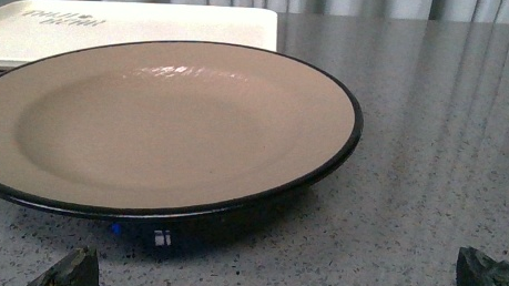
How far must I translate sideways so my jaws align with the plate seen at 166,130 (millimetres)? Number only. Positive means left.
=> 50
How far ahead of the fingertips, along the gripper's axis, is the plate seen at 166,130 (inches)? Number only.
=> 6.9
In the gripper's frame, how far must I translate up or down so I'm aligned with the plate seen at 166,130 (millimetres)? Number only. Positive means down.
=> 54
